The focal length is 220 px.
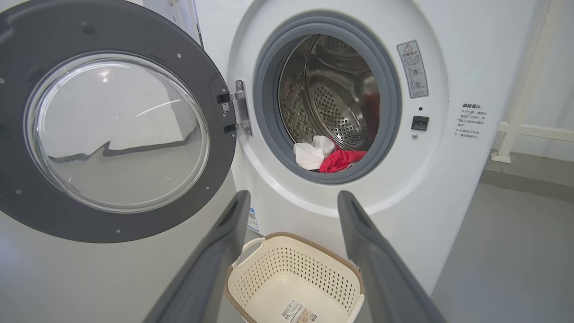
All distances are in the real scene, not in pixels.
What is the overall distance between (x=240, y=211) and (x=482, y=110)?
1.081 feet

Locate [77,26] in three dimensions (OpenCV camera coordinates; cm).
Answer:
(-31.0, -19.6, 30.6)

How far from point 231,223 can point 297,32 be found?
15.51 inches

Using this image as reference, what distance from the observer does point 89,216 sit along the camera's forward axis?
379mm

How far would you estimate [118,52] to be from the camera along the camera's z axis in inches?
13.69

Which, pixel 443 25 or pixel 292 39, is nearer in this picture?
pixel 443 25

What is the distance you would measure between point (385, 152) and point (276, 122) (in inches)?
10.97

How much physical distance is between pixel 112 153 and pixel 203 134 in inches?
6.55

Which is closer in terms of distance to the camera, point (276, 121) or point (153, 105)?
point (153, 105)

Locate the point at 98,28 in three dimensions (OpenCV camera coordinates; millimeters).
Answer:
(-291, -200, 323)

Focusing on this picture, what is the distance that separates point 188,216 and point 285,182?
0.244m

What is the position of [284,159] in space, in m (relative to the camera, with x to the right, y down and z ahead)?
(-0.005, 0.000, 0.537)

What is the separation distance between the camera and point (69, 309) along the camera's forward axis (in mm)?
543

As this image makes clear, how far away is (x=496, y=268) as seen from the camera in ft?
1.830

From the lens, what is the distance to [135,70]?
0.368 metres

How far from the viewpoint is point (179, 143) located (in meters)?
0.453

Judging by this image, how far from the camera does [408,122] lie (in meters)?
0.341

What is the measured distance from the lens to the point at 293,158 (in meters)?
0.540

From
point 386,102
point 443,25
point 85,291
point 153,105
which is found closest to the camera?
point 443,25

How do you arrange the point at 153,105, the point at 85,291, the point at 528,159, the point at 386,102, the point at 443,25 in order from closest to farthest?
the point at 443,25 → the point at 386,102 → the point at 153,105 → the point at 85,291 → the point at 528,159

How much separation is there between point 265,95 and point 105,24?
30.2 cm

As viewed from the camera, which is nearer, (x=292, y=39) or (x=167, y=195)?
(x=292, y=39)

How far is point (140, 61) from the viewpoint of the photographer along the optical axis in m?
0.369
